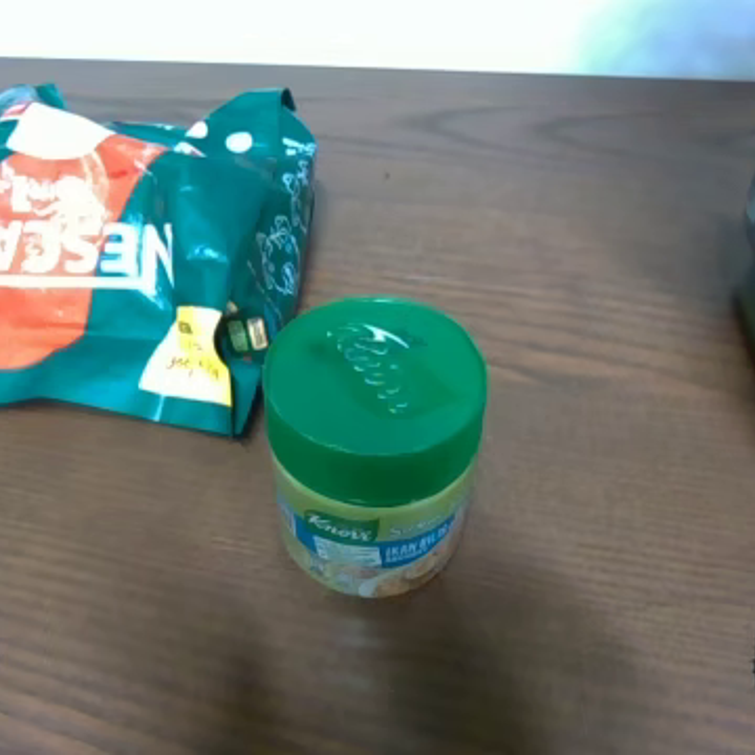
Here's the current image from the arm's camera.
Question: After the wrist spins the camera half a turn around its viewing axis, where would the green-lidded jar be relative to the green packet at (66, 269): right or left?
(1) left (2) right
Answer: (1)

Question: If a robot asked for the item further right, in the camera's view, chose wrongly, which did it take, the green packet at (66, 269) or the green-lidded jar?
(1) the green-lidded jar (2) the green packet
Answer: (2)

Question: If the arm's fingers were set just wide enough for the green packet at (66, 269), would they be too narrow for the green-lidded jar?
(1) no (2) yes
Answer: (1)

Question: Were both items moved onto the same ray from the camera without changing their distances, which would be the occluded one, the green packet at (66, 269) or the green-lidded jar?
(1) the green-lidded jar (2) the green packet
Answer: (2)

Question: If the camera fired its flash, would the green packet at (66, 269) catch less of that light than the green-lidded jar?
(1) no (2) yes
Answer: (2)

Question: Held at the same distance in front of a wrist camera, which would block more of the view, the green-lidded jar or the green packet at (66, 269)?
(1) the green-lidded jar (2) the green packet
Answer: (2)

